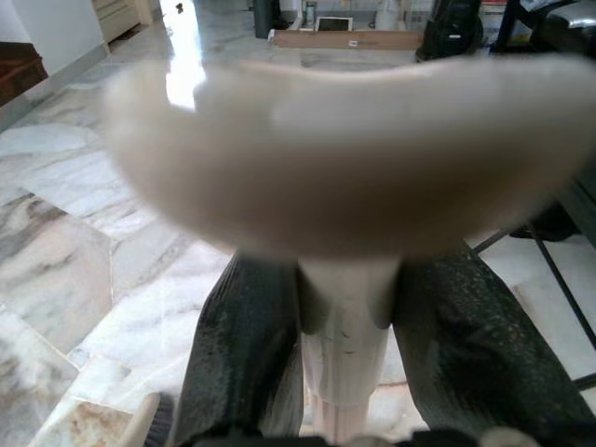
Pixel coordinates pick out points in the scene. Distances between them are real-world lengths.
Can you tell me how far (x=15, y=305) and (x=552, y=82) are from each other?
46.42 inches

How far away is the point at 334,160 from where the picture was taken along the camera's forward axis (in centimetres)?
6.5

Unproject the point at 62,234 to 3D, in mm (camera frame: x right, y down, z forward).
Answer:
(-713, 50, 1121)

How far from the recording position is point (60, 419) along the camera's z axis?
742mm

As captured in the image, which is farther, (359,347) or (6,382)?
(6,382)

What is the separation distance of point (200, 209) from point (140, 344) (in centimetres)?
90.8

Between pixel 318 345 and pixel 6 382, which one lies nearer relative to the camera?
pixel 318 345

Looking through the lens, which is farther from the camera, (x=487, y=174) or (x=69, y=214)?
(x=69, y=214)

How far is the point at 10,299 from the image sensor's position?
948 millimetres

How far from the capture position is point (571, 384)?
6.3 centimetres

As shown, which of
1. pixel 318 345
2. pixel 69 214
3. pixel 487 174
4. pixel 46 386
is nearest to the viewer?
pixel 487 174

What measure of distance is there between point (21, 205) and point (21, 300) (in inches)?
16.78

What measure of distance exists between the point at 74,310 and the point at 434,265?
1.05m

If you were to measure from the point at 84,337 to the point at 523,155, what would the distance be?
39.97 inches

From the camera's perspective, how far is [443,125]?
2.51 inches

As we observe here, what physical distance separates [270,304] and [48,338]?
1.02 meters

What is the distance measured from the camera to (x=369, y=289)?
0.246 feet

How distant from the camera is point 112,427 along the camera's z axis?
2.387ft

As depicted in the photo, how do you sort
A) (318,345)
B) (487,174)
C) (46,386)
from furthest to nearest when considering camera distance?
(46,386), (318,345), (487,174)

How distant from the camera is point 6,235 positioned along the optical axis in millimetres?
1121

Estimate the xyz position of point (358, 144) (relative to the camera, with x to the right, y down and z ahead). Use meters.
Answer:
(0.010, -0.013, 0.065)

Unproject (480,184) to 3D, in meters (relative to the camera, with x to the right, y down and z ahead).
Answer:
(0.029, -0.005, 0.061)

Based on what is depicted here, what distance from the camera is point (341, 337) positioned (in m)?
0.08
